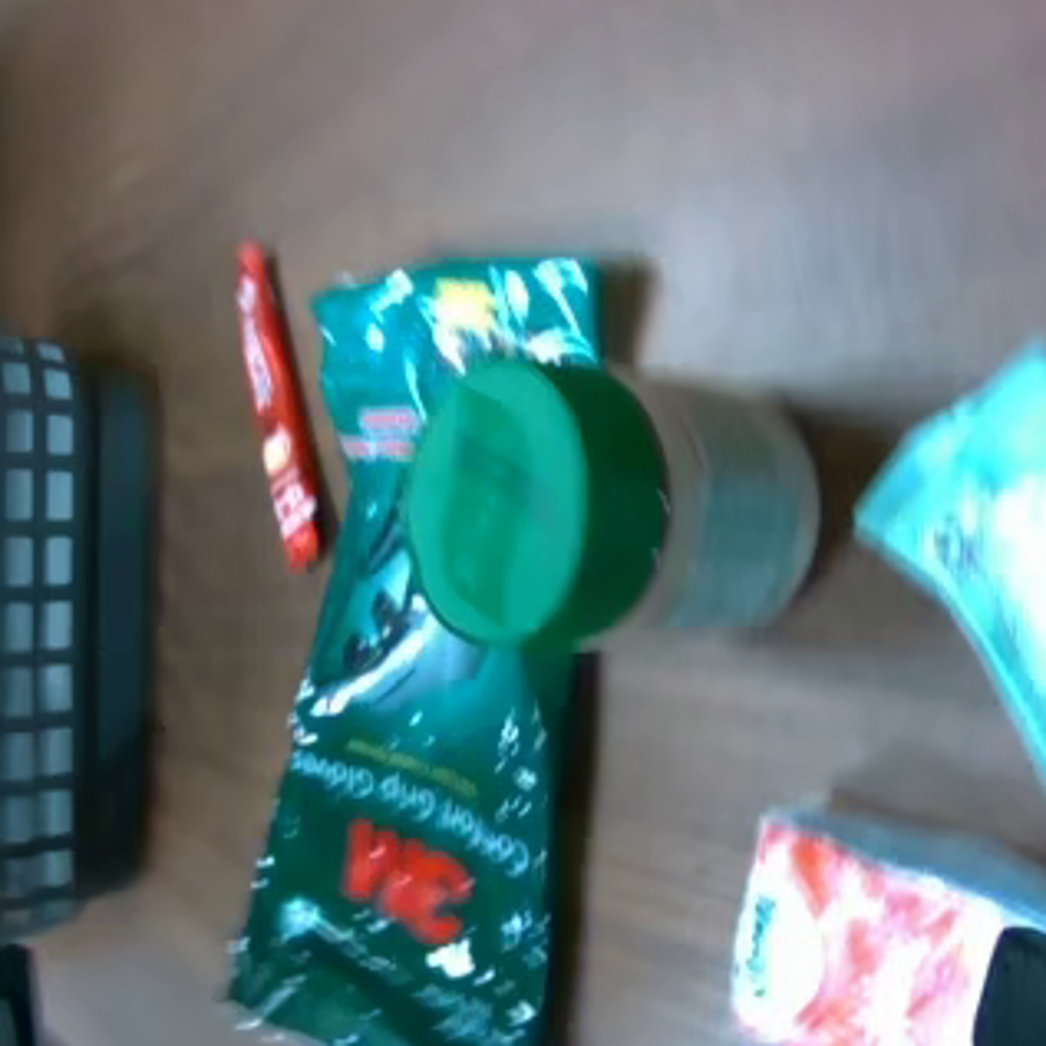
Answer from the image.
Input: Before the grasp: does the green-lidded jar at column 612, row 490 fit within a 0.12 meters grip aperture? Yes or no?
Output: yes
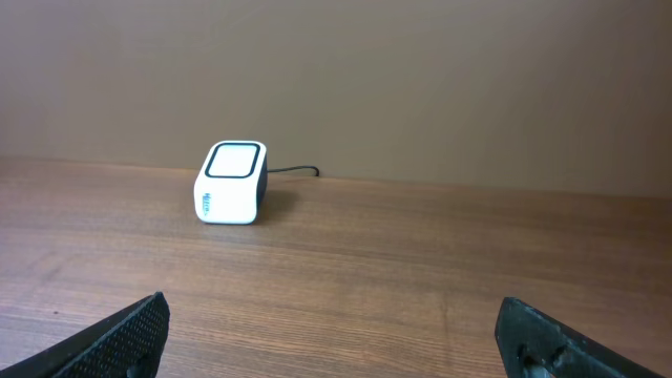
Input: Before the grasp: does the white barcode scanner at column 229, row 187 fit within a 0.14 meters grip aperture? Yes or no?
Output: yes
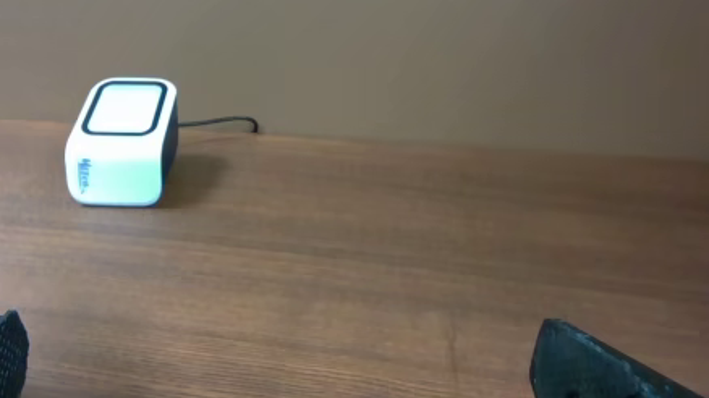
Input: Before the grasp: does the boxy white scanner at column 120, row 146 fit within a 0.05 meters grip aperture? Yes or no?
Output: no
